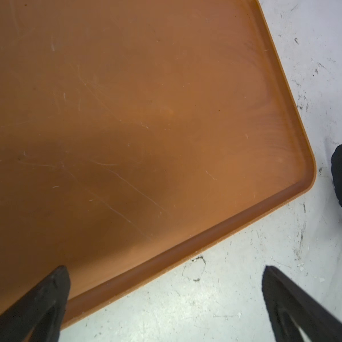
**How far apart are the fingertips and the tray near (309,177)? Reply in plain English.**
From the end effector fingertips to the tray near (309,177) it is 23.4 cm.

